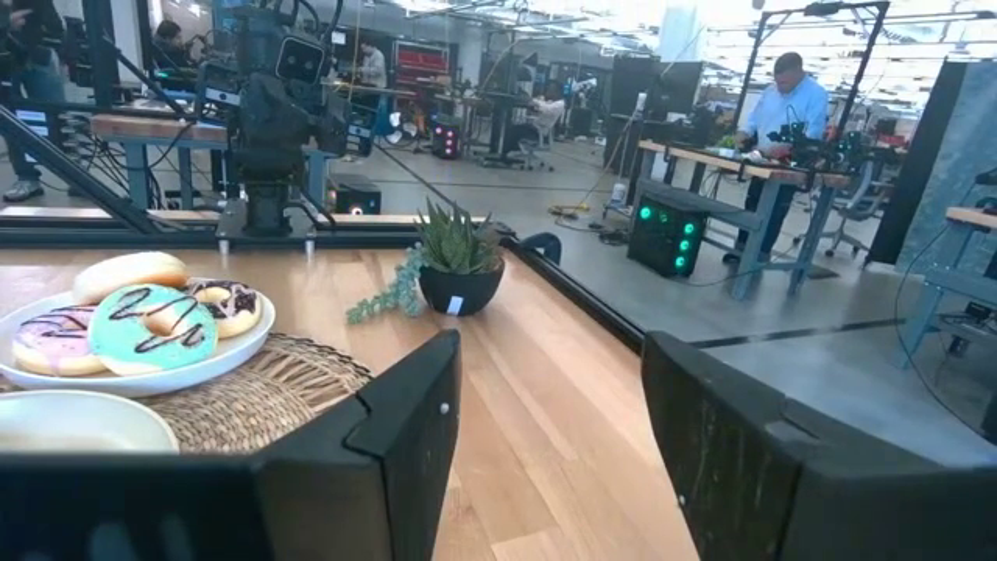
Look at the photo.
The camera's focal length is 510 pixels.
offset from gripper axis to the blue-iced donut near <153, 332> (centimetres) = 26.6 left; 11.1 down
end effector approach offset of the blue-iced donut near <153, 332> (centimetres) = 23.6
